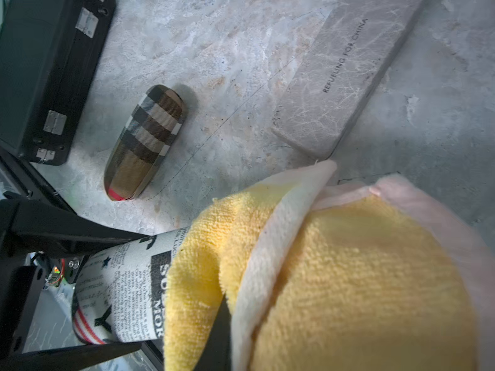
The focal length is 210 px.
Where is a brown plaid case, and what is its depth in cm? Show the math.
Pixel: (147, 136)
Opposite edges: (111, 199), (173, 91)
Size in pixels = sqrt((173 - 111)**2 + (199 - 91)**2) = 125 px
Real size ~ 16.6 cm
Distance from the camera = focal length * real size / size in pixels = 210 * 16.6 / 125 = 27.9 cm
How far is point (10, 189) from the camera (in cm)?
43.7
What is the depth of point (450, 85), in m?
0.187
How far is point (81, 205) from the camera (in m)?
0.370
